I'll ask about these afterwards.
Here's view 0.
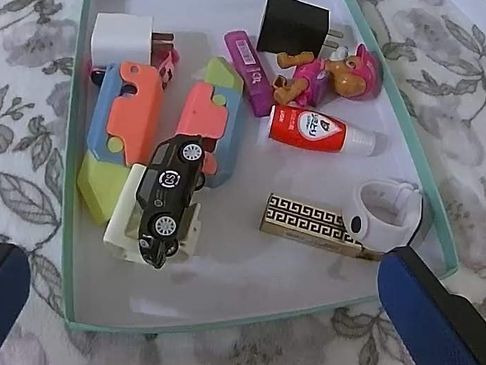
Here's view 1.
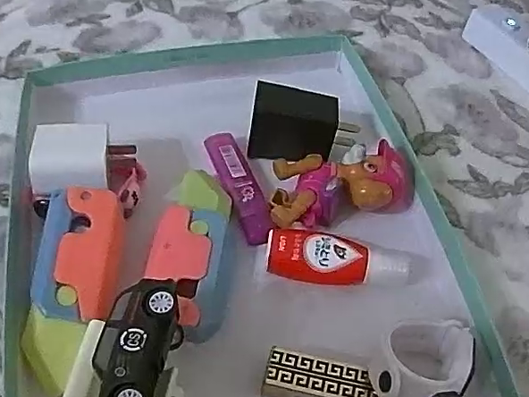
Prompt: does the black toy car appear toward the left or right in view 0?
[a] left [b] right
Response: [a]

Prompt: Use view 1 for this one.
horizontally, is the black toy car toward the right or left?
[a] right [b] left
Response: [b]

